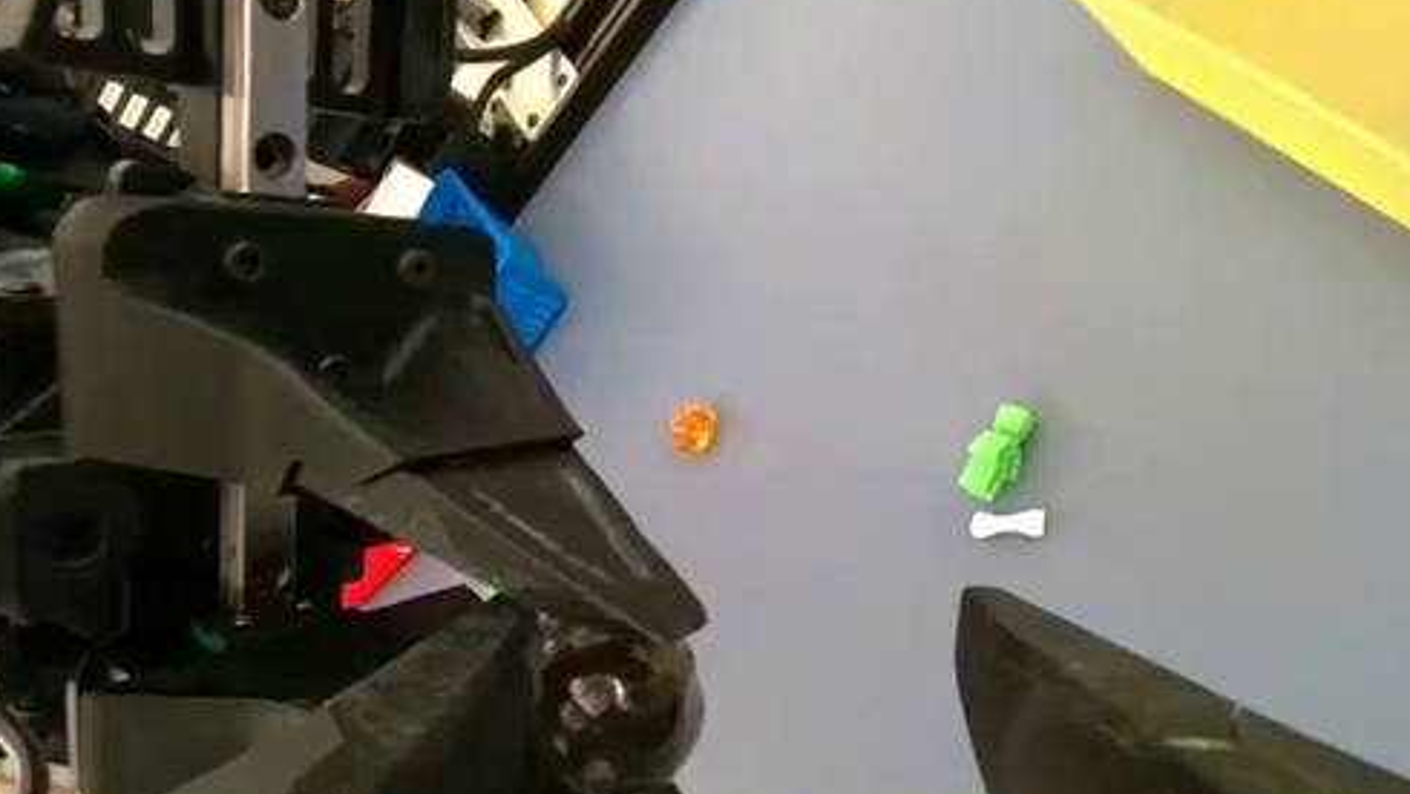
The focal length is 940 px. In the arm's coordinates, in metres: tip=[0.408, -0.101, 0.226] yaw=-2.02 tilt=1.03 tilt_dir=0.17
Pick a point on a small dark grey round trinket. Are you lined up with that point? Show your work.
Small dark grey round trinket: at (611, 714)
Going straight down, the gripper lands at: (760, 632)
Gap right in the picture ≈ -0.005 m
Gap up in the picture ≈ -0.011 m
Picture right, in the arm's axes = (cos(yaw), sin(yaw)) = (cos(-2.02), sin(-2.02)) = (-0.434, -0.901)
Picture up, in the arm's axes = (-sin(yaw), cos(yaw)) = (0.901, -0.434)
Move = gap right × picture right + gap up × picture up = -0.005 × (-0.434, -0.901) + (-0.011) × (0.901, -0.434) = (-0.008, 0.009) m
Target = tip + move = (0.408, -0.101) + (-0.008, 0.009) = (0.400, -0.092) m
Distance to move = √((-0.008)² + 0.009²) = 0.012 m
Lined up (within 0.02 m)? 0.012 < 0.02, so yes
